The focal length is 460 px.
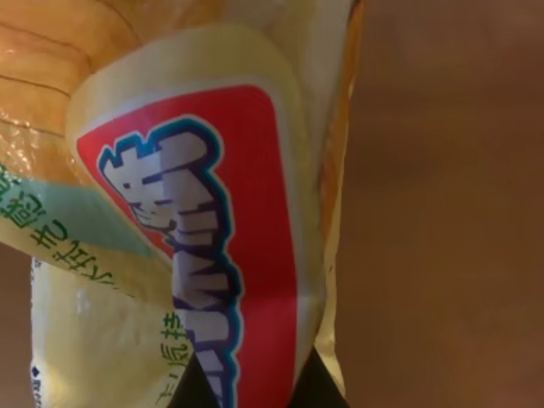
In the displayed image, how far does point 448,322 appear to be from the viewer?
1.007ft

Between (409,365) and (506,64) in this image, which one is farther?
(506,64)

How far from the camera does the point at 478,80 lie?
1.123ft

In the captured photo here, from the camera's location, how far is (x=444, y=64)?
1.095 feet

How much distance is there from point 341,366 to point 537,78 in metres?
0.269

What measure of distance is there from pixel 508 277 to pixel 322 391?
0.307m

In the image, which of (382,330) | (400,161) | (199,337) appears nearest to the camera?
(199,337)

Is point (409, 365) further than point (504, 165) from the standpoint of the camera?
No

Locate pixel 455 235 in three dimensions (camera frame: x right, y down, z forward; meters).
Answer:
(0.124, 0.021, 0.318)

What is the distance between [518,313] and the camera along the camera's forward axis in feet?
1.070

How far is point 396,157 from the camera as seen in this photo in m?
0.311

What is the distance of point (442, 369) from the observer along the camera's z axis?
0.301 m

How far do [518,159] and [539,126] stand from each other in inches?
1.42

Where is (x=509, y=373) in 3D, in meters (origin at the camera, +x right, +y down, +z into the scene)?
(0.159, 0.114, 0.318)

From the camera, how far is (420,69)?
326 mm

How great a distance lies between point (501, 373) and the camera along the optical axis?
0.315 metres
